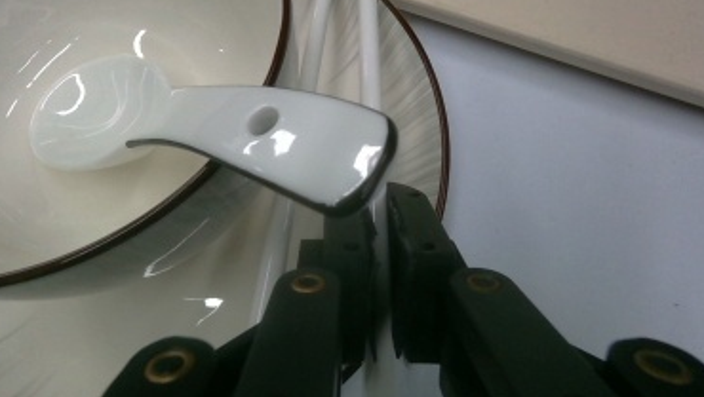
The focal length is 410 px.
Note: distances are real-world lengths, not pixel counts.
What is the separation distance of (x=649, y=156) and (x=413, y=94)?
0.09m

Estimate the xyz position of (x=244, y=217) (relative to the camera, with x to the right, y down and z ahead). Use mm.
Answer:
(-38, 7, 143)

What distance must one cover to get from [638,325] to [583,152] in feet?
0.20

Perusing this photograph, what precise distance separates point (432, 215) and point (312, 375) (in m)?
0.05

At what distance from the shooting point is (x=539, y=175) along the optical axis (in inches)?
6.01

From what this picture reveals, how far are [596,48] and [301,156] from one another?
161mm

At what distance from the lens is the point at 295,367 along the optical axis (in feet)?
0.18

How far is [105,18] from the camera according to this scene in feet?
0.41

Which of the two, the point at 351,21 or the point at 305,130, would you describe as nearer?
the point at 305,130

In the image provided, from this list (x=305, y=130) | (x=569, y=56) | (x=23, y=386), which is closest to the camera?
(x=305, y=130)

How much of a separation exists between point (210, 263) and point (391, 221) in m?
0.07

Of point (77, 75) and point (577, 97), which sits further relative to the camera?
point (577, 97)

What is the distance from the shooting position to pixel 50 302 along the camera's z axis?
0.431ft

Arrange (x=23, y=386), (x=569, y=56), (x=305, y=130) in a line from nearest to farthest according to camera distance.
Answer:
(x=305, y=130)
(x=23, y=386)
(x=569, y=56)

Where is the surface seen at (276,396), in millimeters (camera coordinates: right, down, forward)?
(-9, 24, 49)

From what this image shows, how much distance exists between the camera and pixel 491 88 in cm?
16.5

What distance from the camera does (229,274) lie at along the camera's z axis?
13.6 centimetres

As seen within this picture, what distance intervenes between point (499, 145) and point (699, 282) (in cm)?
7.7

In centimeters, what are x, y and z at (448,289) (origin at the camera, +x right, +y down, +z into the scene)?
(1.7, 1.6, 7.4)

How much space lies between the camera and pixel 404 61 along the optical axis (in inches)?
5.33

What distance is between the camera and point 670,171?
15.3 centimetres

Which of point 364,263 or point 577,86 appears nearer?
point 364,263

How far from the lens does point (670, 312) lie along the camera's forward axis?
0.449ft
